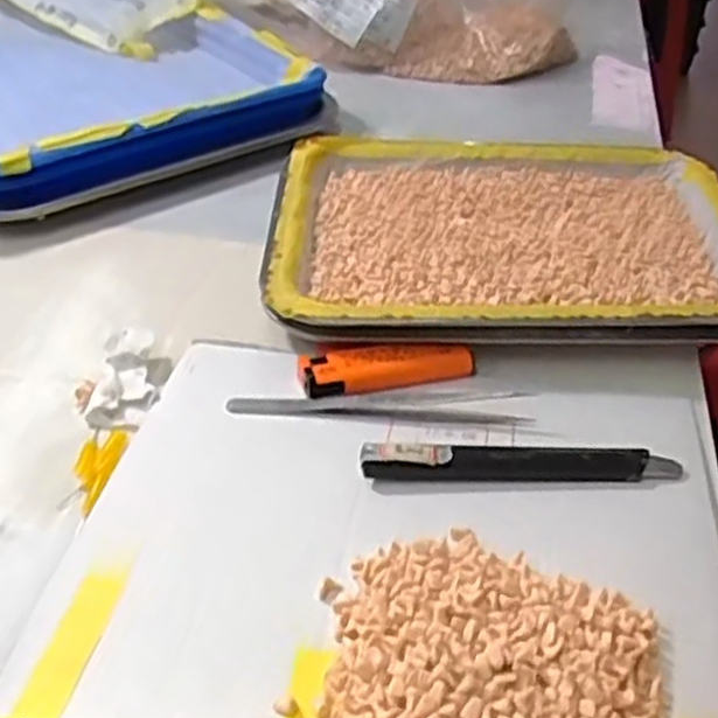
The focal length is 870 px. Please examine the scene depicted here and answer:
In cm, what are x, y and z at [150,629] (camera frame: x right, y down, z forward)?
(-6.9, 9.1, 30.7)

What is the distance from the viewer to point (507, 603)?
29.7 centimetres

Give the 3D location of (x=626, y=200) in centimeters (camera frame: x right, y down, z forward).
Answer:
(16.2, -9.6, 51.0)

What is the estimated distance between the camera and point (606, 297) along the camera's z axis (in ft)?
1.40

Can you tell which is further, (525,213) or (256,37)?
(256,37)

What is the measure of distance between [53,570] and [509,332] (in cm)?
21.6

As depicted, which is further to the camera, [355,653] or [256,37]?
[256,37]

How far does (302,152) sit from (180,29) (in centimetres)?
22.5

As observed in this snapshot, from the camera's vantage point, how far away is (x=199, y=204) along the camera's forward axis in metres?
0.54

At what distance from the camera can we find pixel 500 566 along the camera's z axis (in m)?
0.31

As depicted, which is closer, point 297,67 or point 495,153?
point 495,153

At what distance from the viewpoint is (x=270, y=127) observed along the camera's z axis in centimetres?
58.2

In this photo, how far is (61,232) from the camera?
512mm

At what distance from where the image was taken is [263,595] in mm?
320

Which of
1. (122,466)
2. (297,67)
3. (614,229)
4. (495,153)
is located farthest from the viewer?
(297,67)

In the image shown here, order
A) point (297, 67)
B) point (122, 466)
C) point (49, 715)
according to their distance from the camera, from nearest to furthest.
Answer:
point (49, 715)
point (122, 466)
point (297, 67)

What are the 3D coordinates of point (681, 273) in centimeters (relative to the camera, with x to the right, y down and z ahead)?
(17.1, -4.5, 44.5)

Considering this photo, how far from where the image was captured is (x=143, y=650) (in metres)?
0.30

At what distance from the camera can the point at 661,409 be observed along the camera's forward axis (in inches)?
15.65

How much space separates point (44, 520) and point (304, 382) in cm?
11.8

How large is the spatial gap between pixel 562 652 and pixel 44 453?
228mm

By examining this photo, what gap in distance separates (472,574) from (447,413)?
0.319ft

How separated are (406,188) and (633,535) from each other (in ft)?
0.85
